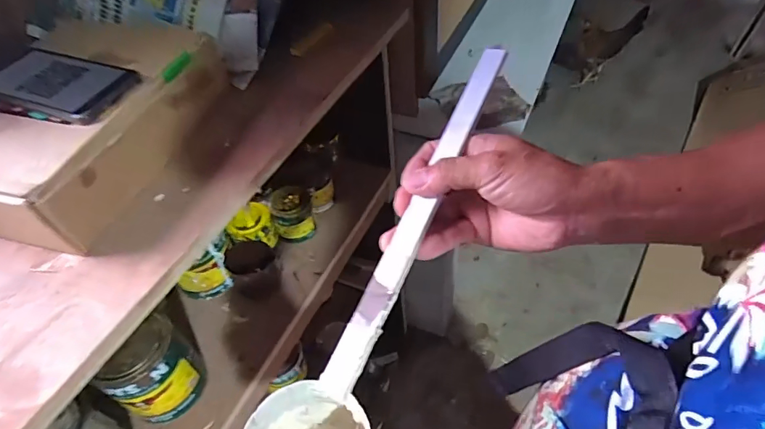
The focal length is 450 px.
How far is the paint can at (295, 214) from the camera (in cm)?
80.4
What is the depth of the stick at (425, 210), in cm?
33.6
